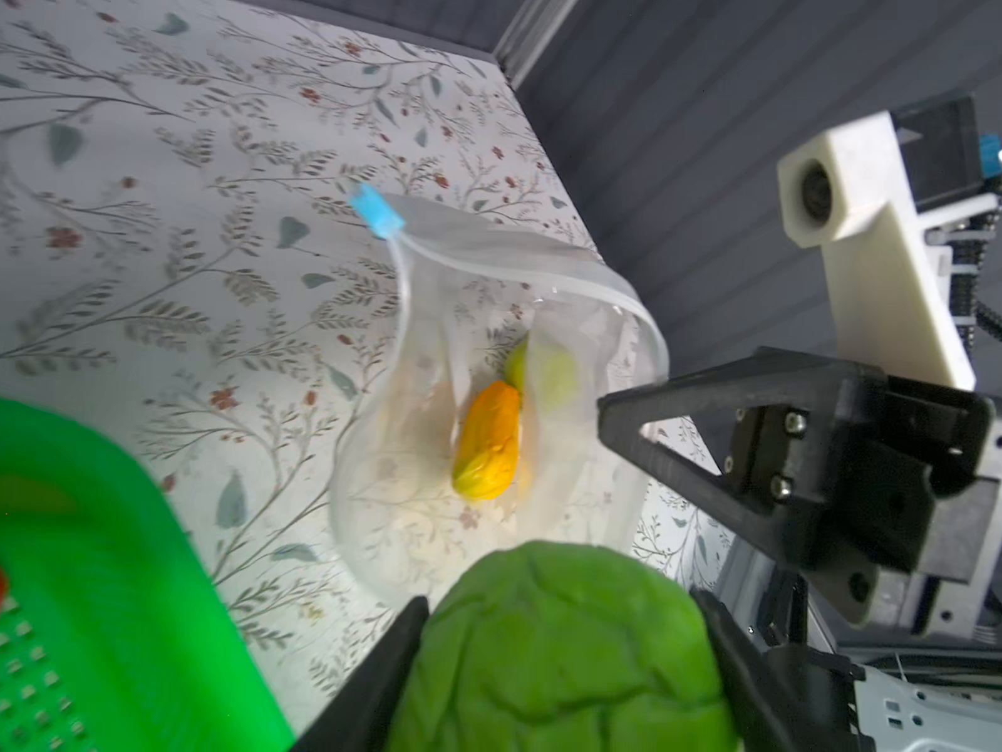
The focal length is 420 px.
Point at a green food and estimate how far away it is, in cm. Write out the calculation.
Location: (567, 659)
Edge pixels: (420, 647), (709, 647)
Apparent span = 709 − 420 = 289 px
Physical span ≈ 4.9 cm
Depth = focal length × physical span / apparent span = 420 × 4.9 / 289 = 7.1 cm
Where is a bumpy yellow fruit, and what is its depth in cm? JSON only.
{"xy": [488, 450], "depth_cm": 29.4}
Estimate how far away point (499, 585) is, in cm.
7.6
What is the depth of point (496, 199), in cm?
49.5
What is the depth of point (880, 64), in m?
0.43
